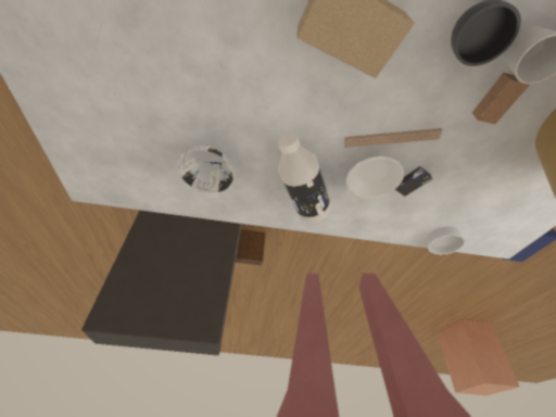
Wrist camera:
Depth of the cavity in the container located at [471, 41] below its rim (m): 0.019 meters
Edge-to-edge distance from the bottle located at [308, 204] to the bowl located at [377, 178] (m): 0.034 meters
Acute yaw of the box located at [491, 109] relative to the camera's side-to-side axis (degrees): 79°
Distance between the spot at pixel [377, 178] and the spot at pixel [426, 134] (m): 0.104 meters
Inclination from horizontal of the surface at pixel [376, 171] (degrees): 0°
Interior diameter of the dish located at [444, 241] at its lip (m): 0.065 meters
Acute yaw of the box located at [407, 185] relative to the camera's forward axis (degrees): 34°
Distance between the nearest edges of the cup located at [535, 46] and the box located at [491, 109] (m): 0.010 meters
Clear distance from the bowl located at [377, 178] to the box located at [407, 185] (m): 0.013 meters
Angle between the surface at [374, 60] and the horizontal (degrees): 0°
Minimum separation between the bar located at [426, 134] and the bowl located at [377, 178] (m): 0.018 meters
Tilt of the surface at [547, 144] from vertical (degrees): 12°
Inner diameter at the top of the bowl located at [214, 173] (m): 0.088 meters
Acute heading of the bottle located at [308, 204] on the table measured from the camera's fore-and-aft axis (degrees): 22°
